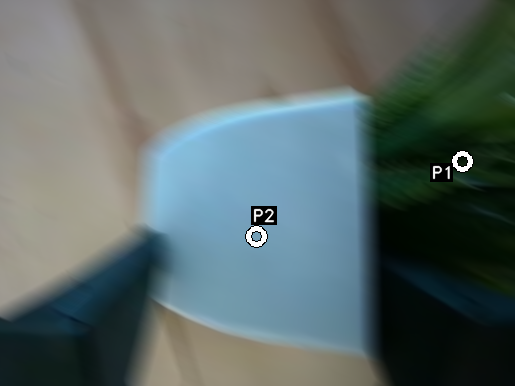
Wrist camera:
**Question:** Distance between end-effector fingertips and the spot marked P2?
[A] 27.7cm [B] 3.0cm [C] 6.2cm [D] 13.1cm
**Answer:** B

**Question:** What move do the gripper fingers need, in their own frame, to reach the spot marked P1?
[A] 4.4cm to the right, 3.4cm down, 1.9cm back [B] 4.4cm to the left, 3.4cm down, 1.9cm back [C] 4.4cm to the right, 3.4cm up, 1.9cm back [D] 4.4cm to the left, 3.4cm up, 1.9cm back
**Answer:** C

